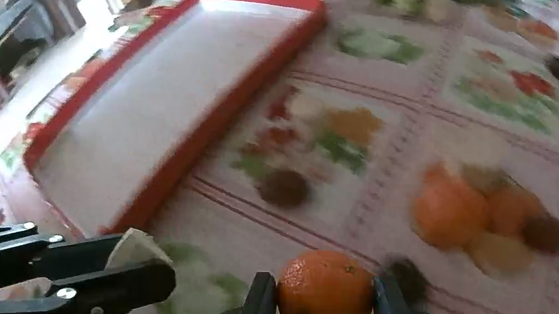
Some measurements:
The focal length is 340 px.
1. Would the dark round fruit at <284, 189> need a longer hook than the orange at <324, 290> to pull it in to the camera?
yes
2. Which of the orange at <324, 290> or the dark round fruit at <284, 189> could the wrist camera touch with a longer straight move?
the dark round fruit
